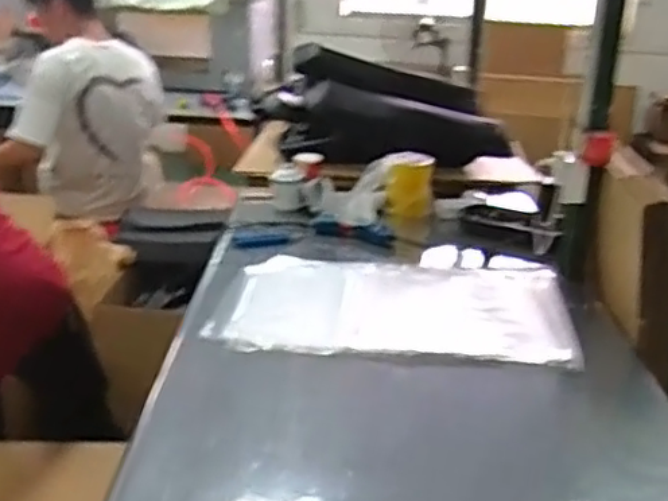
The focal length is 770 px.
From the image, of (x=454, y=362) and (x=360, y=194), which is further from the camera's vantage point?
(x=360, y=194)

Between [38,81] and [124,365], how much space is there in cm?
91.2

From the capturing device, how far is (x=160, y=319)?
2.111 m

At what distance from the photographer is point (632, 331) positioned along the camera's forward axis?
129.6 cm

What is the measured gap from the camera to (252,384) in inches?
45.85

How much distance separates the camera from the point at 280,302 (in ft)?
4.733

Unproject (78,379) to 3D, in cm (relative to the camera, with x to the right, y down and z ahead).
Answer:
(-47.9, 24.2, 146.8)

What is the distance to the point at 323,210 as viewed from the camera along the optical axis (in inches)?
73.75

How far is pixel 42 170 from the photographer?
250.9 cm

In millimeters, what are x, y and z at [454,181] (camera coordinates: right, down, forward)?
(322, -185, 2034)

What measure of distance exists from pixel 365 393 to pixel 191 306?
42.4cm

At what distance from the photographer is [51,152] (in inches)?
95.45

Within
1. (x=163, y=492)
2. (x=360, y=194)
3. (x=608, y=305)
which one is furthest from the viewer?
(x=360, y=194)

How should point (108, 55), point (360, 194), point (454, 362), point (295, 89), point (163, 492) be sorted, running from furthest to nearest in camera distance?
1. point (295, 89)
2. point (108, 55)
3. point (360, 194)
4. point (454, 362)
5. point (163, 492)

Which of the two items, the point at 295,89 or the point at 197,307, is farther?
the point at 295,89

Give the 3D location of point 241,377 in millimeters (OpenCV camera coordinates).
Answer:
(-140, 194, 1177)

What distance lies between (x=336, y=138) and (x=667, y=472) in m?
1.300

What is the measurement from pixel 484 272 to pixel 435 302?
0.197 meters

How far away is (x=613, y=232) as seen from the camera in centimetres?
137.5

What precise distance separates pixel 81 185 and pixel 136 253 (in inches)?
20.56

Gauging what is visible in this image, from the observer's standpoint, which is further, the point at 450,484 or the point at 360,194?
the point at 360,194

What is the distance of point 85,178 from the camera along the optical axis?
2.519 metres

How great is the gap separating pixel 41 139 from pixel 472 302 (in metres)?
1.557
